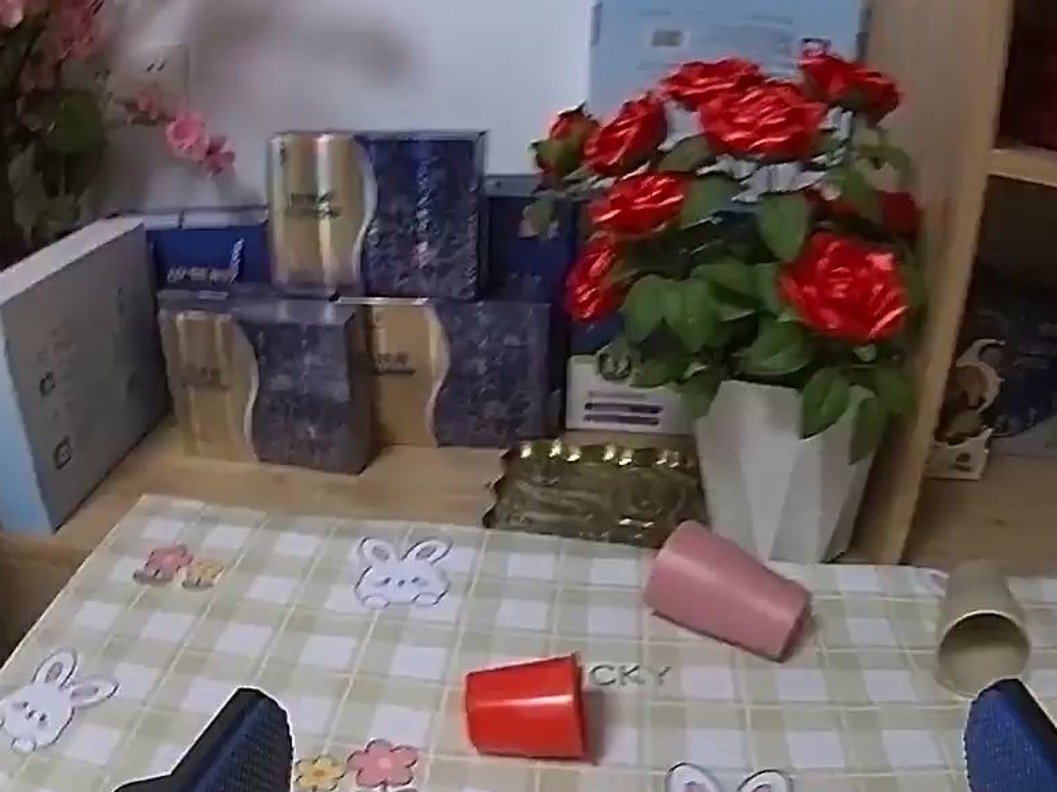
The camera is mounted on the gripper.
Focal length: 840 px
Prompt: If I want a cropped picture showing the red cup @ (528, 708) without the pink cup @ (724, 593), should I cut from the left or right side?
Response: Right

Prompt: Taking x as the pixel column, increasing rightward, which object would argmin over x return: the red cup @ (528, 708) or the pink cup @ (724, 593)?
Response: The red cup

